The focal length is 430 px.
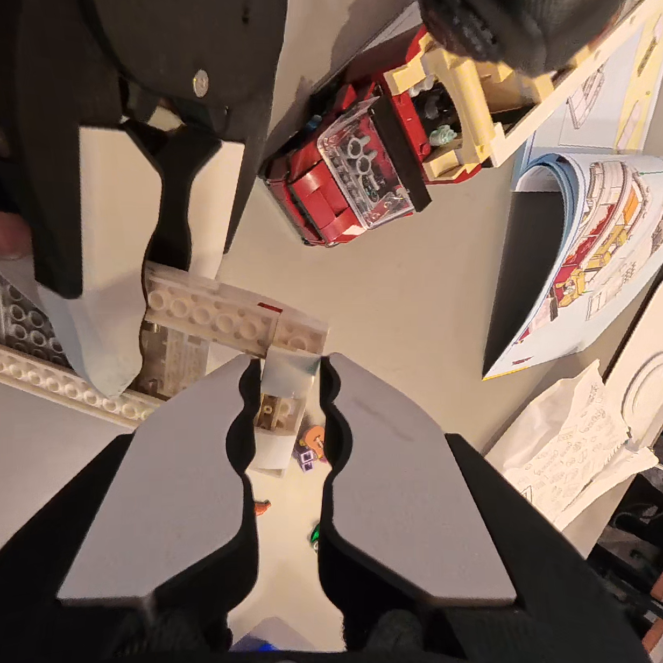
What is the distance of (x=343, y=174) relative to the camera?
206 mm

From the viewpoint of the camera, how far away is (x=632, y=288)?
367mm

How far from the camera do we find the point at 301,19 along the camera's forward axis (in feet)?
0.73

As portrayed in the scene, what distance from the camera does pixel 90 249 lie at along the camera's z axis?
0.11 m

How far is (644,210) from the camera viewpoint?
315mm

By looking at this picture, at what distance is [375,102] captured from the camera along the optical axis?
0.604ft

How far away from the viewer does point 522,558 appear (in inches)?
2.65

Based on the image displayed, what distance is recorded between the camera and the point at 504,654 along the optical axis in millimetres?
53

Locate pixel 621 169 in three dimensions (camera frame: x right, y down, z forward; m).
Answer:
(0.176, -0.095, 0.304)

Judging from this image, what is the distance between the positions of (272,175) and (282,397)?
0.406 ft

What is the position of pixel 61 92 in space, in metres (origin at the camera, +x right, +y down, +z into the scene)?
(-0.055, -0.047, 0.089)

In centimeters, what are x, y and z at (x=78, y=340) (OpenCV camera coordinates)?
(-7.5, 0.4, 12.2)

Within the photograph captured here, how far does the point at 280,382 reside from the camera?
0.14m

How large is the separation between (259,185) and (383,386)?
15.4cm
